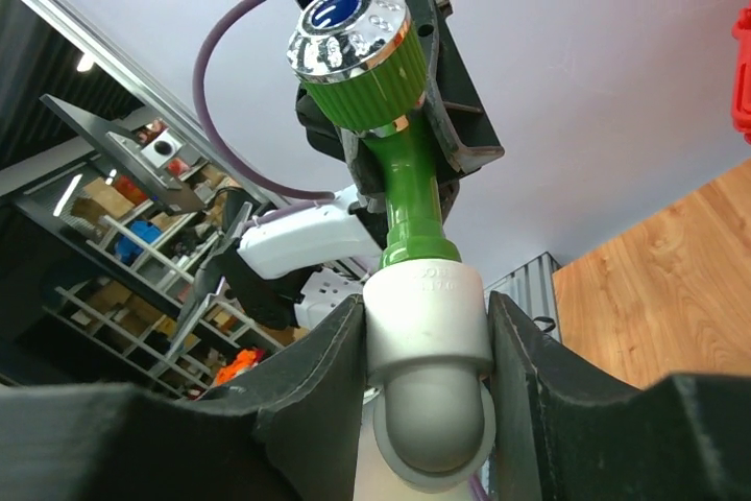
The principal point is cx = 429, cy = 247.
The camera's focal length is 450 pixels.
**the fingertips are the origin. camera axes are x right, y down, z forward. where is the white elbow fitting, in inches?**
(0.2, 0.3, -1.2)

